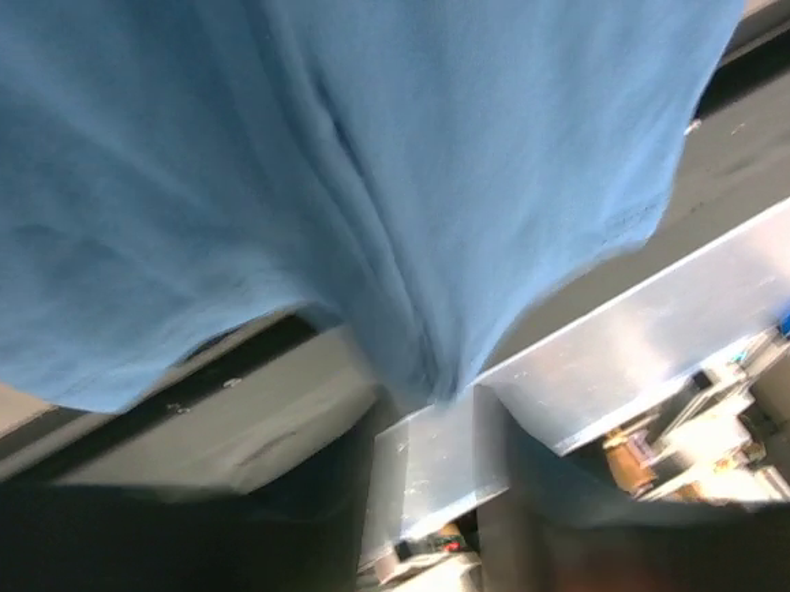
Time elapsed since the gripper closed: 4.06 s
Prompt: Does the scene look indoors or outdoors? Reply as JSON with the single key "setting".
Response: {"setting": "indoors"}

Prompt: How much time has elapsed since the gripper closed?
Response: 4.06 s

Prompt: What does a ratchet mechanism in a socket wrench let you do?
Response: It lets you turn a fastener in one direction while swinging the handle back freely without removing the socket.

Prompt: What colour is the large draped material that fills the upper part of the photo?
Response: Blue

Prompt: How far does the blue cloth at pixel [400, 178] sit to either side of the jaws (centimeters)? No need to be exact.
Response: Left by 1 cm

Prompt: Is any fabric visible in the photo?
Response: Yes, there is.

